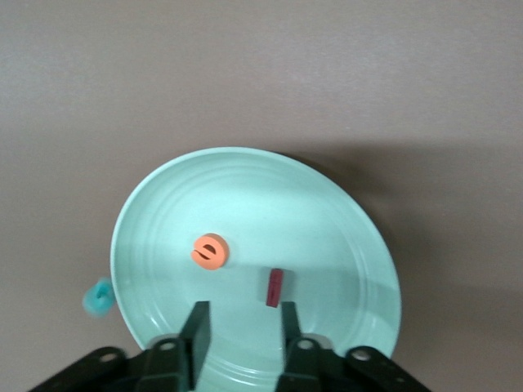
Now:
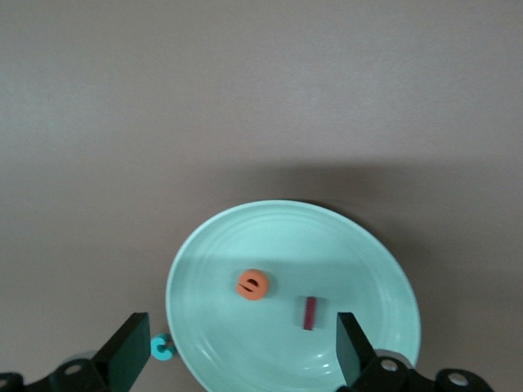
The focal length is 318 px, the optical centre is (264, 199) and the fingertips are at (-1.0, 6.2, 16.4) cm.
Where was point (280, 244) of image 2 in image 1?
[247, 208]
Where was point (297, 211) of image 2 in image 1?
[268, 165]
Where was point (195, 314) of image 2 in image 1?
[144, 280]
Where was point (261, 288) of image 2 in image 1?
[220, 257]
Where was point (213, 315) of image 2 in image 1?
[164, 283]
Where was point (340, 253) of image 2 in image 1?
[318, 226]
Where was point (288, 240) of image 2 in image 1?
[257, 204]
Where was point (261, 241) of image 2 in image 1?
[220, 201]
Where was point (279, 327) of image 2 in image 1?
[238, 301]
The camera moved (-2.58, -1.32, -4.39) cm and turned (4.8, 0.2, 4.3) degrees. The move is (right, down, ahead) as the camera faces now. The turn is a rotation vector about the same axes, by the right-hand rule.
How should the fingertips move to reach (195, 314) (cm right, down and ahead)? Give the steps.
Match in image 1: (144, 280)
Lens distortion: small
With the camera's turn undone = (144, 280) rotated by (-4.8, -0.2, -4.3) degrees = (147, 318)
Parallax in x = 147 - 195 = -48 px
Pixels from centre = 147 - 264 = -117 px
Depth = (focal length · move right - pixels from centre · move ahead) / parallax = (318 · (-2.58) - (-117) · (-4.39)) / (-48) = (-820.44 - 513.63) / (-48) = -1334.07 / (-48) = 27.8 cm
Right of the camera = (x - centre x) · depth / focal length = (195 - 264) · 27.8 / 318 = -6.0 cm
Down from the camera = (y - centre y) · depth / focal length = (314 - 199) · 27.8 / 318 = 10.1 cm
From the fingertips = (right, down, depth) - fingertips = (-6.0, 10.1, 27.8) - (-1.0, 6.2, 16.4) = (-5.0, 3.9, 11.4) cm
Between the fingers? no
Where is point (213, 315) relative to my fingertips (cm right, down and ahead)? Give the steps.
Match in image 1: (164, 283)
Lens distortion: small
With the camera's turn undone = (164, 283) rotated by (-4.8, -0.2, -4.3) degrees = (168, 320)
Parallax in x = 168 - 213 = -45 px
Pixels from centre = 168 - 264 = -96 px
Depth = (focal length · move right - pixels from centre · move ahead) / parallax = (318 · (-2.58) - (-96) · (-4.39)) / (-45) = (-820.44 - 421.44) / (-45) = -1241.88 / (-45) = 27.6 cm
Right of the camera = (x - centre x) · depth / focal length = (213 - 264) · 27.6 / 318 = -4.4 cm
Down from the camera = (y - centre y) · depth / focal length = (315 - 199) · 27.6 / 318 = 10.1 cm
From the fingertips = (right, down, depth) - fingertips = (-4.4, 10.1, 27.6) - (-1.0, 6.2, 16.4) = (-3.4, 3.9, 11.2) cm
Between the fingers? no
